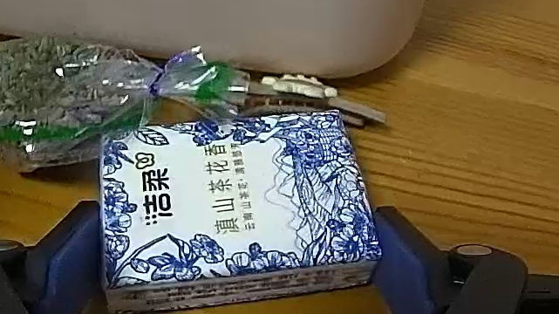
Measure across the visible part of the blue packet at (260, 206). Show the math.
Physical size ≈ 5.6 cm
Opposite edges: (103, 221), (367, 197)
Size in the image = √((367 − 103)² + (221 − 197)²) = 265 px
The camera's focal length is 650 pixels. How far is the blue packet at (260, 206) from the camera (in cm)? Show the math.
Distance = focal length × physical size ÷ size in the image = 650 × 5.6 ÷ 265 = 13.7 cm
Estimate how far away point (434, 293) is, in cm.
9.5
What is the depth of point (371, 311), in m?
0.152
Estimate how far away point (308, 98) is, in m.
0.183
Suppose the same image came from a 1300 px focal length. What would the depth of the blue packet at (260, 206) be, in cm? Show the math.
Distance = focal length × physical size ÷ size in the image = 1300 × 5.6 ÷ 265 = 27.5 cm
